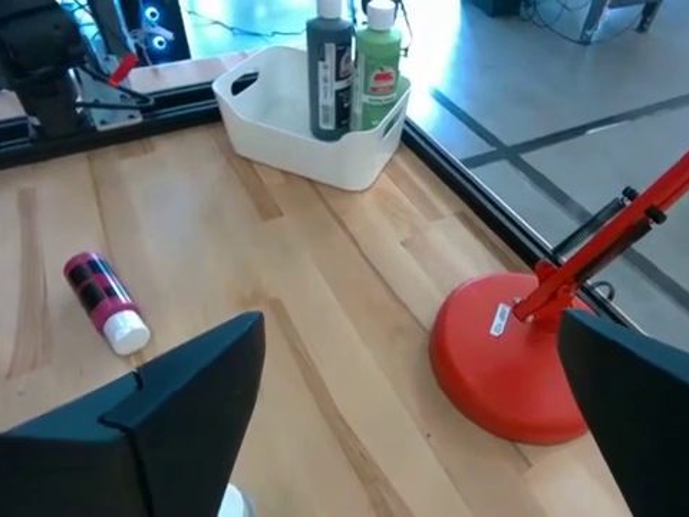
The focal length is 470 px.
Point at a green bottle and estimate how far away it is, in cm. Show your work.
Pixel: (373, 101)
Endpoints: (356, 64), (398, 66)
Apparent span = √((398 - 356)² + (66 - 64)²) = 42 px
Physical span ≈ 4.4 cm
Depth = focal length × physical span / apparent span = 470 × 4.4 / 42 = 49.2 cm
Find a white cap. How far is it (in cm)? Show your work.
Pixel: (125, 331)
Endpoints: (115, 315), (138, 349)
Apparent span = √((138 - 115)² + (349 - 315)²) = 41 px
Physical span ≈ 3.2 cm
Depth = focal length × physical span / apparent span = 470 × 3.2 / 41 = 36.7 cm
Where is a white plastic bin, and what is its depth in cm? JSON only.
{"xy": [350, 160], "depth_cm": 48.3}
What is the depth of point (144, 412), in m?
0.06
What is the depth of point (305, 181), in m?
0.53
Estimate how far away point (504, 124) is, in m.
2.23
